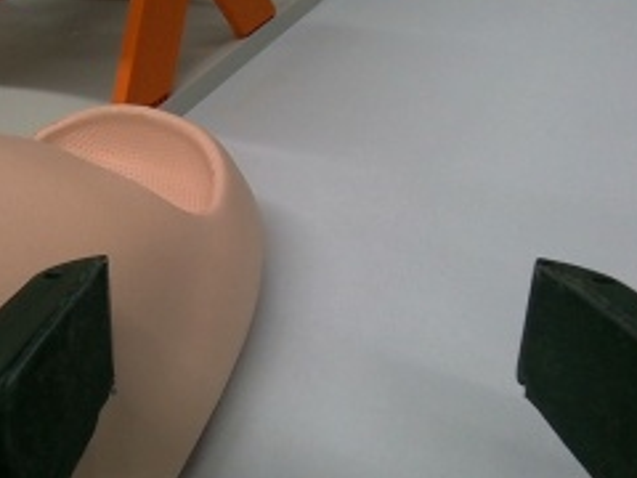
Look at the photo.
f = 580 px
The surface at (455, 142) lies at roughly 247 mm from the camera.
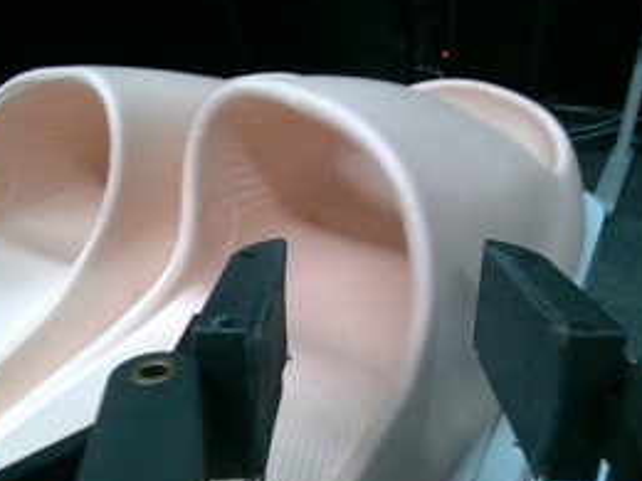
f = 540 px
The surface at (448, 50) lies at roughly 1898 mm from the camera.
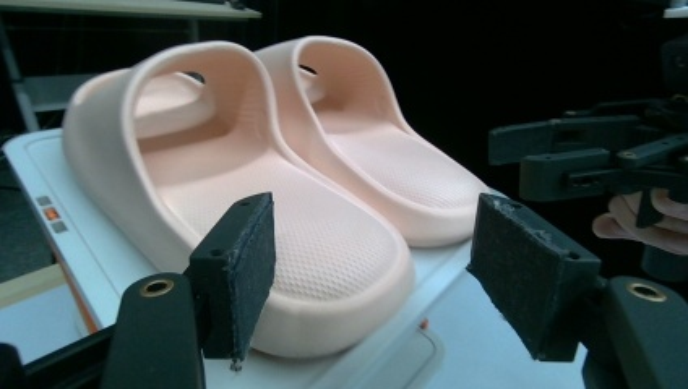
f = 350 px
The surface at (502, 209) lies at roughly 89 mm from the camera.
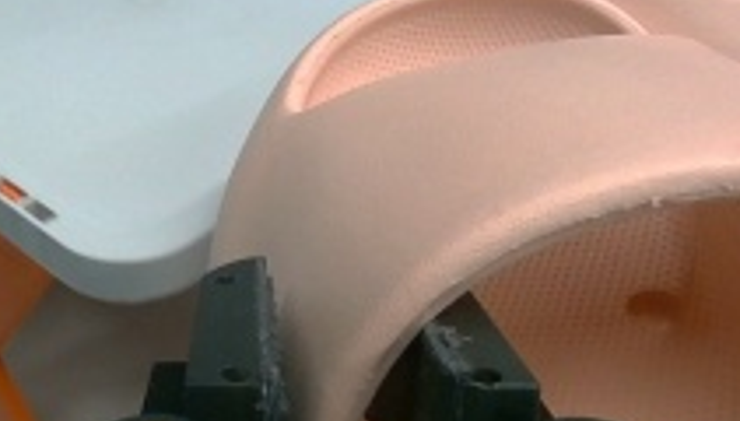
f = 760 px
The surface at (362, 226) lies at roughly 96 mm from the camera.
